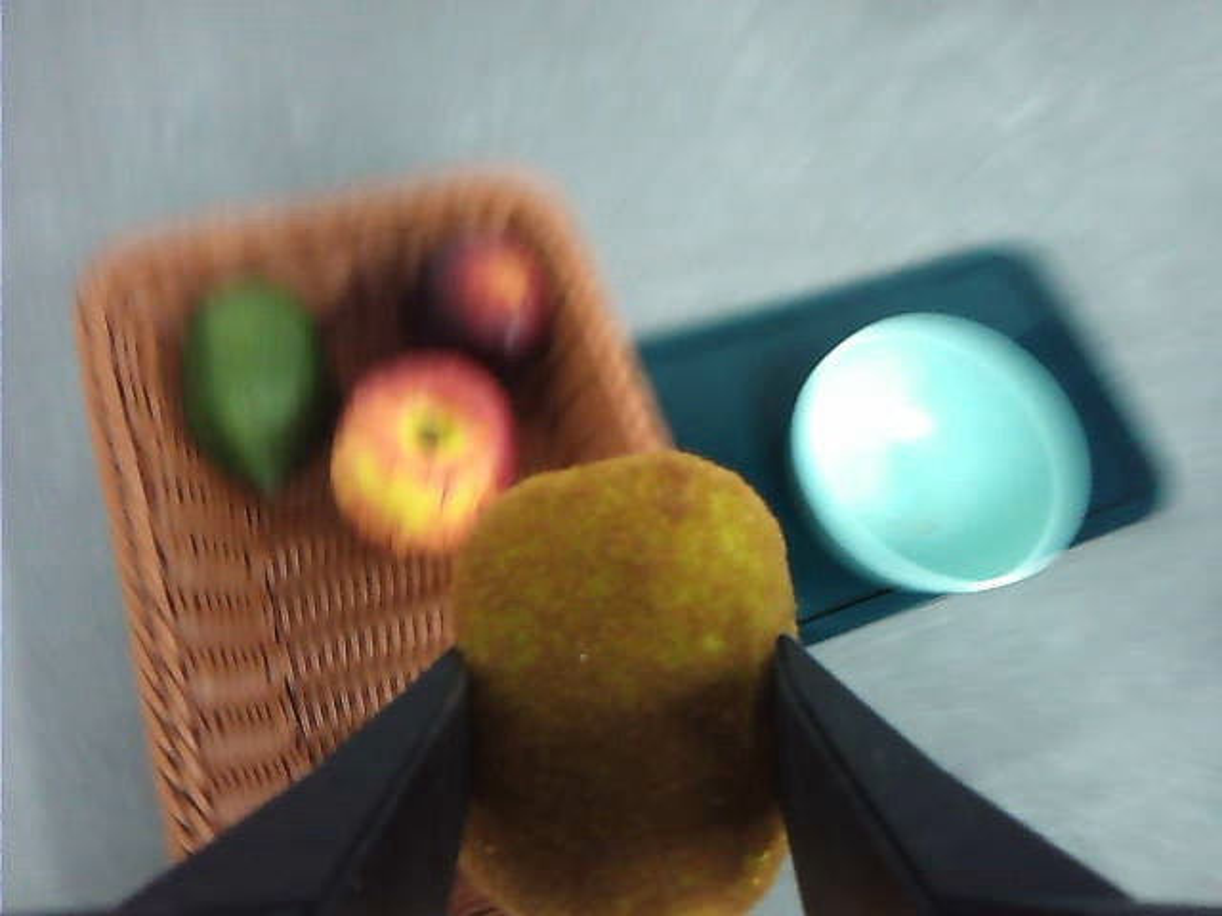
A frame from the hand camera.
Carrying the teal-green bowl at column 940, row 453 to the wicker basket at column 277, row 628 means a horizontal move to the left in the frame.
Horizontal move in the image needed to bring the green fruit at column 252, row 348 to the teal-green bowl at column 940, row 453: right.
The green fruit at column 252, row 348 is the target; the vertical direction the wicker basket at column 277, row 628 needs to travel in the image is up.
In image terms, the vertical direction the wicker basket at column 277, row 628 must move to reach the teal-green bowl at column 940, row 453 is up.
